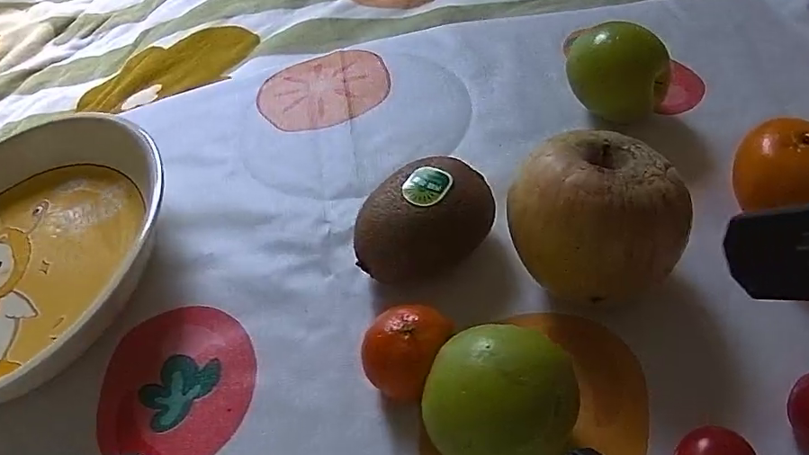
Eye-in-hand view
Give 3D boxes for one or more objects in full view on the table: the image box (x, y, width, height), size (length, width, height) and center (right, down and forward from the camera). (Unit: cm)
1. brown kiwi: [354, 156, 142, 128]; [6.1, 3.7, 3.7]; [0.9, 0.2, 28.5] cm

